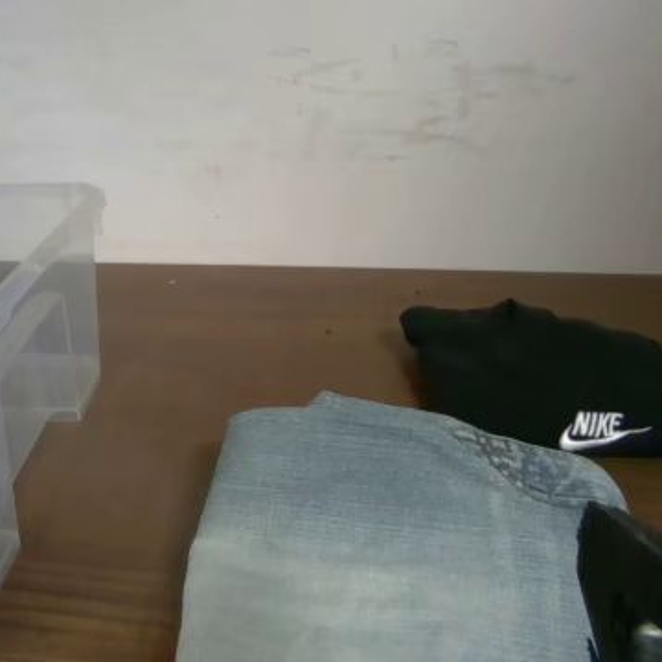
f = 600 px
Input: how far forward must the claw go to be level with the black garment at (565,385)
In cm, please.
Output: I'd say 26.2 cm.
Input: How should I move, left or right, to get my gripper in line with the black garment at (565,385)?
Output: It's right for the black garment at (565,385).
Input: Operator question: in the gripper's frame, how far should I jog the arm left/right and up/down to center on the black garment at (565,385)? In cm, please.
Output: It's 20.3 cm right and 12.0 cm down.
